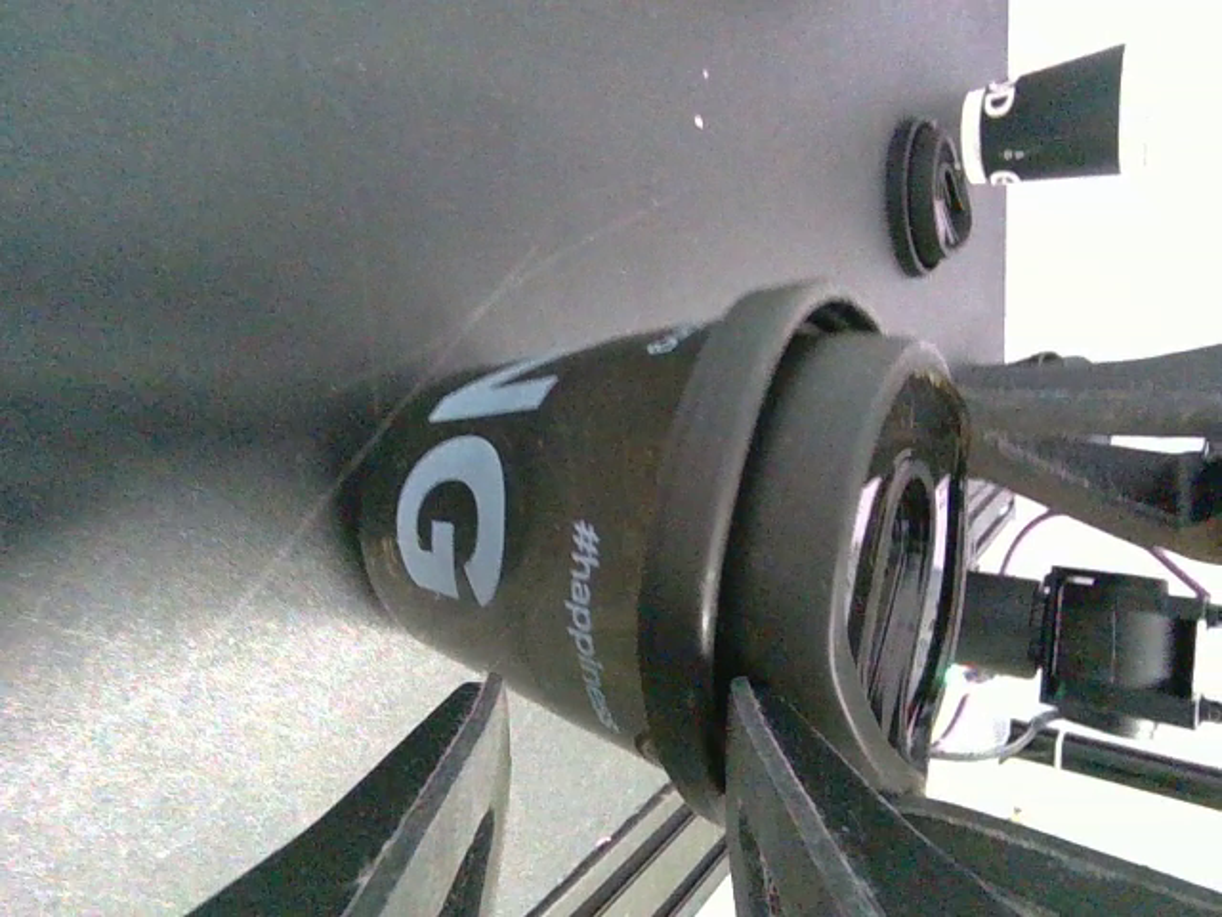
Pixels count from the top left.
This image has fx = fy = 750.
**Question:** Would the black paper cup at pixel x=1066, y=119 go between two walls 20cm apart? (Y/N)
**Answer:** Y.

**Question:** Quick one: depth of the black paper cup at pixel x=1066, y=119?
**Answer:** 47.1cm.

